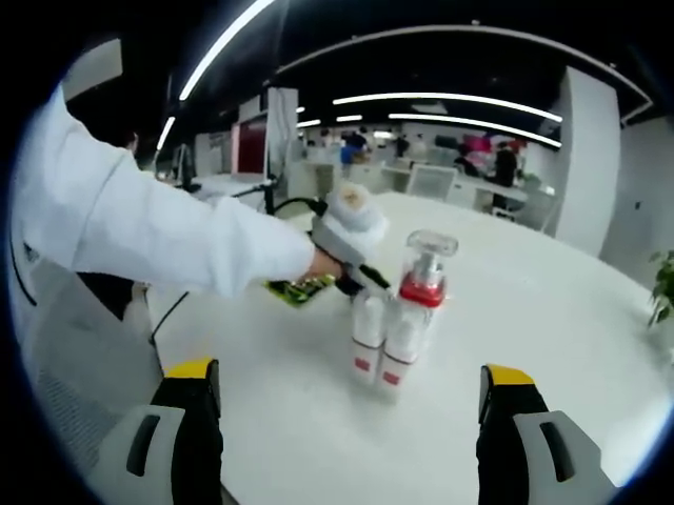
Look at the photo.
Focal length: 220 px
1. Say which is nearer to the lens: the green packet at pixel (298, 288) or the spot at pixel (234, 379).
spot at pixel (234, 379)
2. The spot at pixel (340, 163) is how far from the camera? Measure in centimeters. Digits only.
276.7
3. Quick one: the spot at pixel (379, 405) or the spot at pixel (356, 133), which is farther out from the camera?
spot at pixel (356, 133)
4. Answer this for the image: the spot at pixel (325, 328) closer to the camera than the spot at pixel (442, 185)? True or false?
True
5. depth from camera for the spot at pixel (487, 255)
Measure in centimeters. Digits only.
51.1
